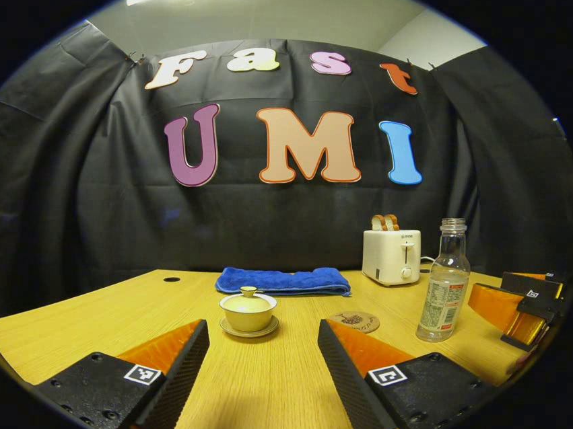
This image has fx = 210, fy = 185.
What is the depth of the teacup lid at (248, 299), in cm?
30.4
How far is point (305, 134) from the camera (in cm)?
66.0
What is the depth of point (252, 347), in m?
0.247
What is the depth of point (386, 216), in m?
0.533
